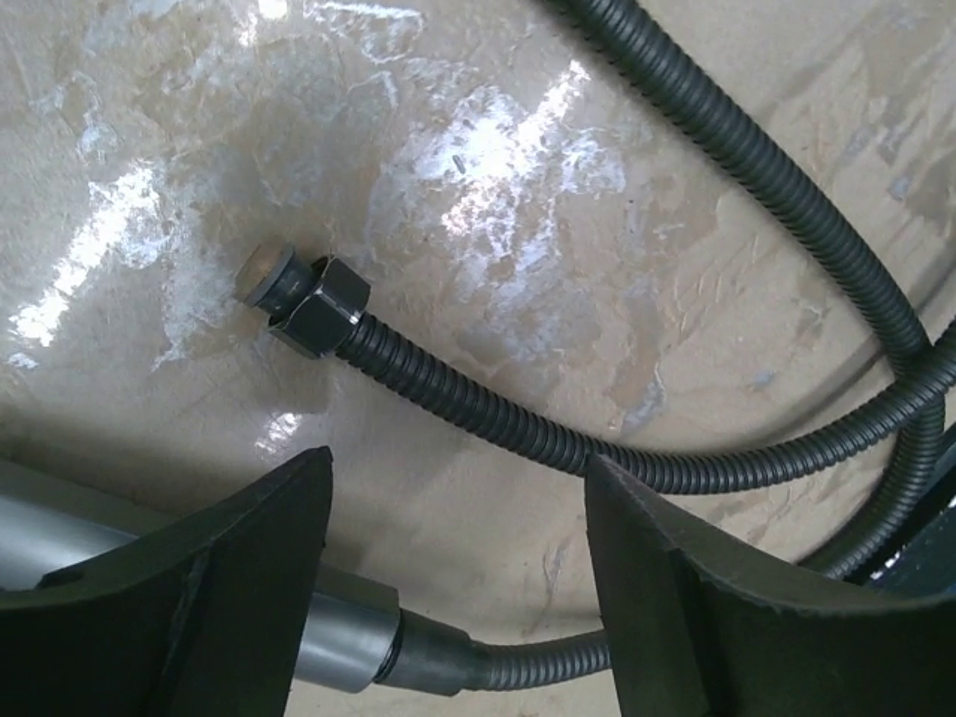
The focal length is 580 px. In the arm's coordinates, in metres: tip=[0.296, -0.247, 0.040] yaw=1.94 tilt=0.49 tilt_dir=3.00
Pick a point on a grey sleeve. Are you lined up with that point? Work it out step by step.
Grey sleeve: at (347, 643)
Spot straight below the gripper: (442, 429)
Offset right in the image ≈ -0.031 m
Offset up in the image ≈ -0.050 m
Image right, in the arm's axes = (cos(yaw), sin(yaw)) = (cos(1.94), sin(1.94)) = (-0.361, 0.933)
Image up, in the arm's axes = (-sin(yaw), cos(yaw)) = (-0.933, -0.361)
Move = offset right · image right + offset up · image up = -0.031 · (-0.361, 0.933) + (-0.050) · (-0.933, -0.361) = (0.058, -0.011) m
Target = tip + move = (0.296, -0.247) + (0.058, -0.011) = (0.354, -0.258) m
Length of the move = √(0.058² + (-0.011)²) = 0.059 m
Lined up (within 0.02 m)? 0.059 ≥ 0.02, so no
